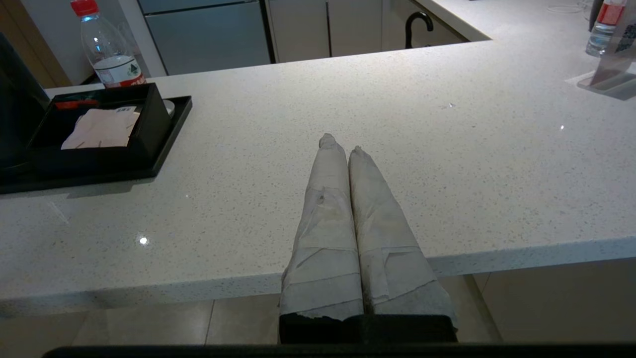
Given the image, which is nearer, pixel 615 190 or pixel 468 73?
pixel 615 190

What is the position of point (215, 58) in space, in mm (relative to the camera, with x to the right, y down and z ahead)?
(-626, -739, 1924)

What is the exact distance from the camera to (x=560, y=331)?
2.427 feet

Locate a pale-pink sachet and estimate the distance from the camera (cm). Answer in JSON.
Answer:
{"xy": [101, 129], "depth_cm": 45.2}

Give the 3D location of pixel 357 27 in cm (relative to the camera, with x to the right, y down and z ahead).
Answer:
(22.0, -92.0, 191.0)

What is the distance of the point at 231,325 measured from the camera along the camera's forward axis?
125.3 centimetres

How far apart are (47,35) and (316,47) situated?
2687mm

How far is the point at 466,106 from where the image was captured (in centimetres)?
55.5

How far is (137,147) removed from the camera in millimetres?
459

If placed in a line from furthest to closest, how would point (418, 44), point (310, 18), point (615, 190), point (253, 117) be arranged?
point (310, 18) → point (418, 44) → point (253, 117) → point (615, 190)

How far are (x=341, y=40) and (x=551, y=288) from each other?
66.35 inches

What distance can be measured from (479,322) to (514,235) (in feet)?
2.972

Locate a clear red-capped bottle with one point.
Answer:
(110,50)

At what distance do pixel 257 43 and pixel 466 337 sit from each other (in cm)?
177.8

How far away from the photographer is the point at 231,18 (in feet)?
5.873

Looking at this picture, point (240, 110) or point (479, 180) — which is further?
point (240, 110)

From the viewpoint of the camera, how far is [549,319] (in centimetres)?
76.7

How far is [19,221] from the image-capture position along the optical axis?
431 mm

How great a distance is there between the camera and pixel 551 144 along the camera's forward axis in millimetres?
454
